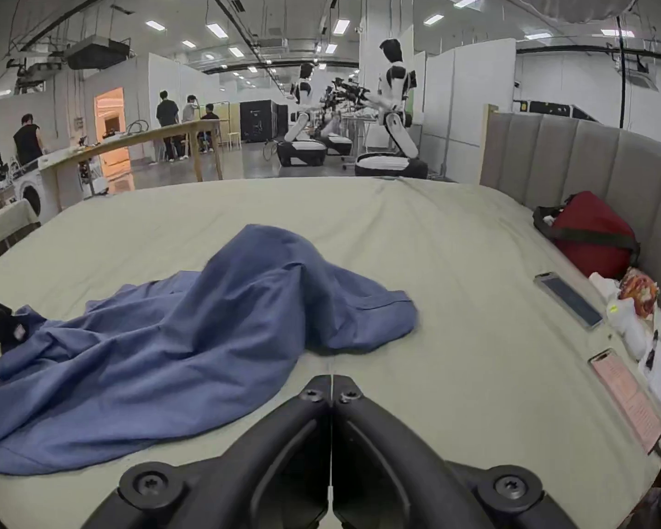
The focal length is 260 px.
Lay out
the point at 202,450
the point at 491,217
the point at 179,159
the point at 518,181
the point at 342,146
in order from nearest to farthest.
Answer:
the point at 202,450
the point at 491,217
the point at 518,181
the point at 342,146
the point at 179,159

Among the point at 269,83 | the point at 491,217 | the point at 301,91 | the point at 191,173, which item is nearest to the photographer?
the point at 491,217

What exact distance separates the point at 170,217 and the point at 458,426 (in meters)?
0.73

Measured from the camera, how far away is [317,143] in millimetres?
3547

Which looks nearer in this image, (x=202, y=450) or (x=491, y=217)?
(x=202, y=450)

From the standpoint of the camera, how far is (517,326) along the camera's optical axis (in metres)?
0.28

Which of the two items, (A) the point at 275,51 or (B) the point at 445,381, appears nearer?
(B) the point at 445,381

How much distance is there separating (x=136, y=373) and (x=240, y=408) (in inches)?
4.44

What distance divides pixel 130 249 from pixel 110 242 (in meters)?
0.12

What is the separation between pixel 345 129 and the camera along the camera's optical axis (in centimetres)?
459.9

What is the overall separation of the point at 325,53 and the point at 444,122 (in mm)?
5210

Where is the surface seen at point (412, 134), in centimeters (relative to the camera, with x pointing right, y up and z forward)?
(129.1, 204.6, 367.0)

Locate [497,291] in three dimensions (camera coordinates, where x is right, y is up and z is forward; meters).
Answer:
(0.253, -0.040, 0.342)

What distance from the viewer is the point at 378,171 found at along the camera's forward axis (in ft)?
7.58

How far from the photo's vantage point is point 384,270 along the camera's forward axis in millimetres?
389

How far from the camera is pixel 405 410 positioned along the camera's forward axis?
19.5 centimetres

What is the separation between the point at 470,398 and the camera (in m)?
0.20

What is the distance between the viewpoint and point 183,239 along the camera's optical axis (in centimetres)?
48.1

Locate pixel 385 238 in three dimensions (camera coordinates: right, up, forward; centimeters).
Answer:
(10.5, 4.9, 48.8)

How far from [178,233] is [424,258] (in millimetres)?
502

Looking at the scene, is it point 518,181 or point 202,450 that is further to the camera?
point 518,181

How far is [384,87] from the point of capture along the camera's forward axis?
204.4 centimetres

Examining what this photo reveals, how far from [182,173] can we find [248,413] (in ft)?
15.88
